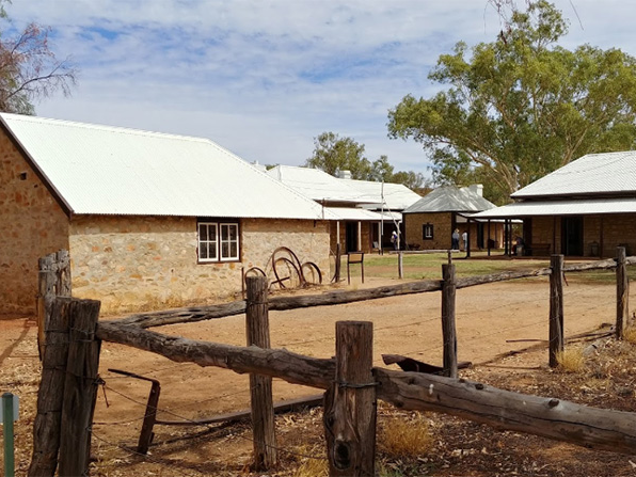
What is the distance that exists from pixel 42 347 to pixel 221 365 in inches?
210

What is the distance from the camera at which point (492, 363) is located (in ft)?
27.5

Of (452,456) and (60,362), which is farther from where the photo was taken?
(452,456)

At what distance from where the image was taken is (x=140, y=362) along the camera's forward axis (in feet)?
30.6

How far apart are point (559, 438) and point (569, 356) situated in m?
5.56

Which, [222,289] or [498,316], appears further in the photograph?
[222,289]

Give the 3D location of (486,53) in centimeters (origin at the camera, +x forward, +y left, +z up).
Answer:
(3959, -1020, 1120)

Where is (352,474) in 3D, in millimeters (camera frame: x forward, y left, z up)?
(2983, -158, -1072)

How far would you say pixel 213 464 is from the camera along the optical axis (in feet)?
16.4

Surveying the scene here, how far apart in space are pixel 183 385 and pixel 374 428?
5047 millimetres

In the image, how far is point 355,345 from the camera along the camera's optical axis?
3037 mm

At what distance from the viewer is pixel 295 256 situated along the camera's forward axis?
18.8 meters

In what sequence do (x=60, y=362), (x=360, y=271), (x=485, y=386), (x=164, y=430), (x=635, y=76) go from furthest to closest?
1. (x=635, y=76)
2. (x=360, y=271)
3. (x=164, y=430)
4. (x=60, y=362)
5. (x=485, y=386)

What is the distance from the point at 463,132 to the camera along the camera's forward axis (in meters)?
42.4

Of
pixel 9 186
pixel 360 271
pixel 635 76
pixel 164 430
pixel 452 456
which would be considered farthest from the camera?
pixel 635 76

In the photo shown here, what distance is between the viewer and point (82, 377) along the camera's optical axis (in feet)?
13.2

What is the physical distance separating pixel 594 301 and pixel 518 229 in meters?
40.7

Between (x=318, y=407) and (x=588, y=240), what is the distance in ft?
92.6

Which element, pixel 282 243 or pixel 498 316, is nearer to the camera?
pixel 498 316

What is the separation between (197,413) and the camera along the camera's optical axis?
6431 mm

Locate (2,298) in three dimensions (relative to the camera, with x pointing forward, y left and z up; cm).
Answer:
(1519, 718, -136)

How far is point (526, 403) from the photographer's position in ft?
8.82

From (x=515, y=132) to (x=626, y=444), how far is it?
4176cm
